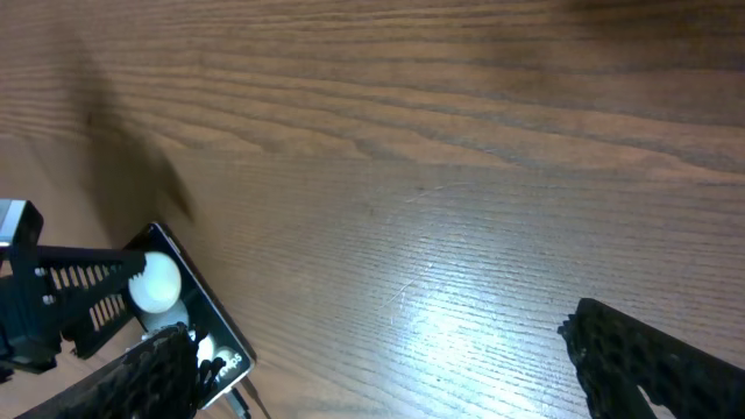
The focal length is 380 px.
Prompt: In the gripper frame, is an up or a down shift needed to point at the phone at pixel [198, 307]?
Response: down

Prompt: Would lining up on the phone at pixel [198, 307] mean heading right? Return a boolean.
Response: false

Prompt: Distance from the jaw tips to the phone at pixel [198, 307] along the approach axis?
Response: 19.5 centimeters

